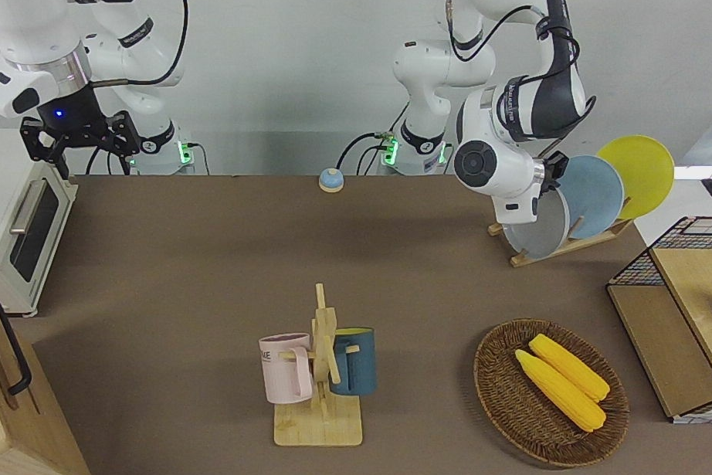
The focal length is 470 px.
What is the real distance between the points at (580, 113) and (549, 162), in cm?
21.1
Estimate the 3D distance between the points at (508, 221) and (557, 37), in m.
0.300
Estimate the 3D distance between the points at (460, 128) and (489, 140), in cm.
8.1
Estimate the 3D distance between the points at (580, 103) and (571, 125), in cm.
3.1
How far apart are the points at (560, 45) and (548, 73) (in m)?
0.046
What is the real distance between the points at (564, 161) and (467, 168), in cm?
27.8
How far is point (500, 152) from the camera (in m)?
0.717
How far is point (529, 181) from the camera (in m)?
0.794
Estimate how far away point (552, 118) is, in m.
0.686
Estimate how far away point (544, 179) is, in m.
0.848
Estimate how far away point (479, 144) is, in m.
0.724
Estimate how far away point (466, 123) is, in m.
0.770
